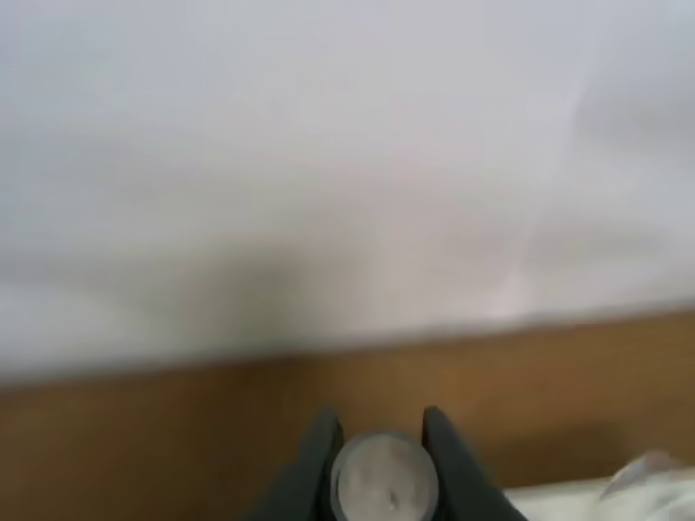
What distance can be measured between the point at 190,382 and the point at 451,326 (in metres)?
0.193

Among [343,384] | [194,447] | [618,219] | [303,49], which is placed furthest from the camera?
[343,384]

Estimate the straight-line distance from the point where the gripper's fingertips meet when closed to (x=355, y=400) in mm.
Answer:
239

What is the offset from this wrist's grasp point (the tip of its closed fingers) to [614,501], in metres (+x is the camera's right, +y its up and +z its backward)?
(0.105, -0.066, -0.092)

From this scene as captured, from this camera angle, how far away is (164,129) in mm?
209

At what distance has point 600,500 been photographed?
7.46 inches

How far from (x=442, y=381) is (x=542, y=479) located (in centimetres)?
8.9

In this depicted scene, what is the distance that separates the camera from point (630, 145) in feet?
0.790

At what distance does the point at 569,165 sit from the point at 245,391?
0.257 meters

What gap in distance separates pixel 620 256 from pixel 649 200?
0.167ft

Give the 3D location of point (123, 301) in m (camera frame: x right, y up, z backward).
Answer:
(-0.132, -0.024, -0.288)

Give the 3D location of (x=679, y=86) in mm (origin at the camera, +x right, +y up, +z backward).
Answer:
(164, 86, -218)

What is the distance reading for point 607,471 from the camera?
11.18 inches

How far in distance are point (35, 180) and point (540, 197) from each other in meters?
0.255

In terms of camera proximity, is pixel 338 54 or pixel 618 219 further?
pixel 618 219

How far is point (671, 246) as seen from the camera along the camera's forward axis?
0.308m

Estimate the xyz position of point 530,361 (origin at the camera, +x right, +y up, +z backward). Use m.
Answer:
(0.138, -0.076, -0.343)

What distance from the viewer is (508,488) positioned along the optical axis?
28.0 cm

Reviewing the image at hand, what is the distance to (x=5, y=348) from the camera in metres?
0.307

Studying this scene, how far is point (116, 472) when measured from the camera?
30.1 cm

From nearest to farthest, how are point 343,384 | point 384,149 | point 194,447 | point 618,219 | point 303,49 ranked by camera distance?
1. point 303,49
2. point 384,149
3. point 618,219
4. point 194,447
5. point 343,384

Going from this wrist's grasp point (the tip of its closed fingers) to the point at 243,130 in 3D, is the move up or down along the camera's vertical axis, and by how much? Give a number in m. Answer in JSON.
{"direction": "up", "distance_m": 0.094}

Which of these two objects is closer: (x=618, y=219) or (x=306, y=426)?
(x=618, y=219)

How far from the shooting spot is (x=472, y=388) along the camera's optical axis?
329 mm

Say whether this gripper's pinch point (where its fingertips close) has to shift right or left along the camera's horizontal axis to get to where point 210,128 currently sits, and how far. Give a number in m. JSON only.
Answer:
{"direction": "left", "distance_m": 0.067}

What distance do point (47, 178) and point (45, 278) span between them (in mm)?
72
